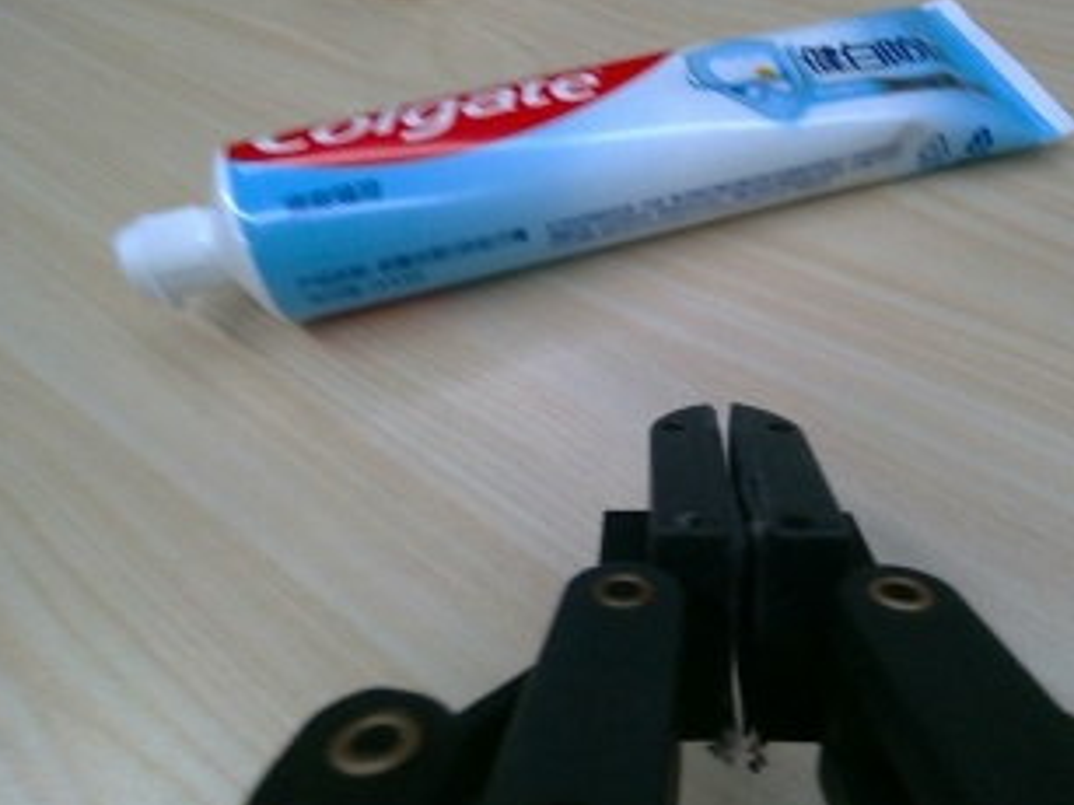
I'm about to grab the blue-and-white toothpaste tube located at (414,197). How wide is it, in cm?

about 3.7 cm

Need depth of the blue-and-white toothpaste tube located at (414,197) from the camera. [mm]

about 148 mm

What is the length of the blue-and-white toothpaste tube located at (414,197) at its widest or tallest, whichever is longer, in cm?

about 20.3 cm

